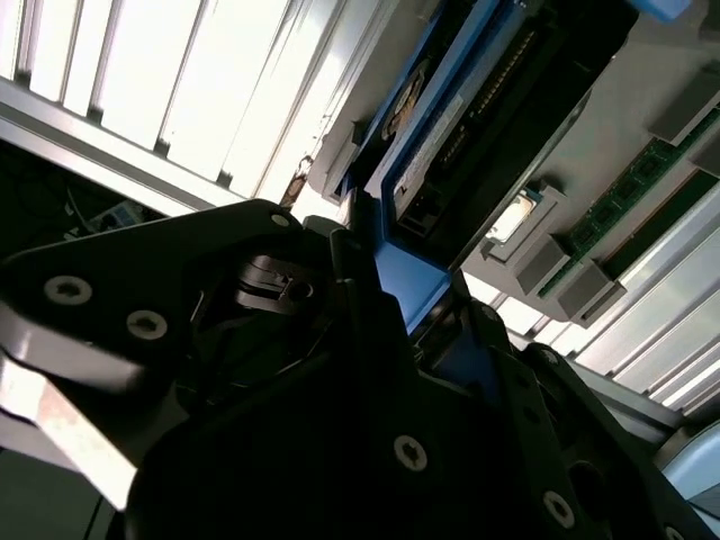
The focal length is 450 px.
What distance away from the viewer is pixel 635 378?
347 mm

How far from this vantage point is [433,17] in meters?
0.202

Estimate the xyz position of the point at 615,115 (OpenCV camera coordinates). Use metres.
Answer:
(0.140, -0.083, 0.239)

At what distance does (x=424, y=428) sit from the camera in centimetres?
7.0

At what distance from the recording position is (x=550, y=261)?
0.266 meters

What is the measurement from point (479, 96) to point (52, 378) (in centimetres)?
10.6

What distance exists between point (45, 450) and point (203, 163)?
22.2 cm

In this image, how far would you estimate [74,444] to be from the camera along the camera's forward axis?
0.208 feet

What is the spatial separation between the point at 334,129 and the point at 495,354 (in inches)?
7.27

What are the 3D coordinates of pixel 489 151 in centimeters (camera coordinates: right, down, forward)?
(3.3, -2.9, 11.0)

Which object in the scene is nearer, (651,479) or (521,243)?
(651,479)

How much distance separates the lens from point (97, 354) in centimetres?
6.1

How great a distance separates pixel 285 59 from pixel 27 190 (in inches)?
49.88

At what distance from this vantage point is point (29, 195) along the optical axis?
1.181 meters

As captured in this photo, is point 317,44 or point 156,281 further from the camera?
point 317,44

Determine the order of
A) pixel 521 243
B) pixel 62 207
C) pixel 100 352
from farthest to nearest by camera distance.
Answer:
1. pixel 62 207
2. pixel 521 243
3. pixel 100 352

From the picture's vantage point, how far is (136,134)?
0.850ft

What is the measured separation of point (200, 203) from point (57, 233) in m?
1.209

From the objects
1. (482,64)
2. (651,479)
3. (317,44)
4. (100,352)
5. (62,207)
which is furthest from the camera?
(62,207)

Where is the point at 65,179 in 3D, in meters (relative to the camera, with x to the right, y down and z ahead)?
(-0.770, -0.232, 1.158)

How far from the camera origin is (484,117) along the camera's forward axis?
0.360 ft

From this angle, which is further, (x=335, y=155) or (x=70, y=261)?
(x=335, y=155)

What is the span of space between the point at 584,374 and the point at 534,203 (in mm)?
170
